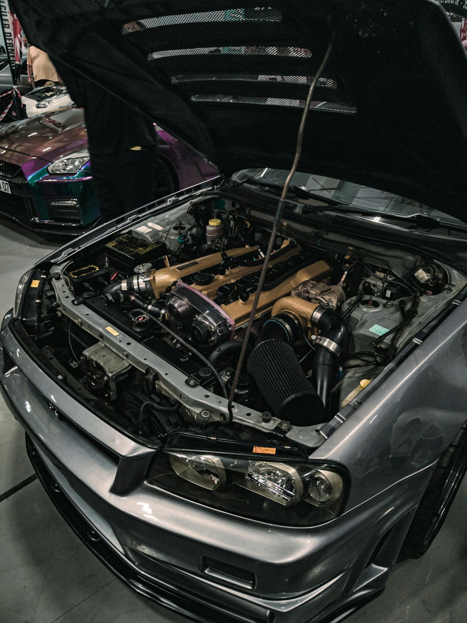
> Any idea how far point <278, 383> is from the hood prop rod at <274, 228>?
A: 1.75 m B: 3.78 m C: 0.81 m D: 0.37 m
D
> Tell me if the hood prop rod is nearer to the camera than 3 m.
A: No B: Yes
B
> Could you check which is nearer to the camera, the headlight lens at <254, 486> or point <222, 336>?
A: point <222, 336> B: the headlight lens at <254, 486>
B
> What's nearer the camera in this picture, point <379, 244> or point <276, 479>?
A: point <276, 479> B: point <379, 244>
A
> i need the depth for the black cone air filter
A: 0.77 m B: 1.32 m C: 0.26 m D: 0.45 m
B
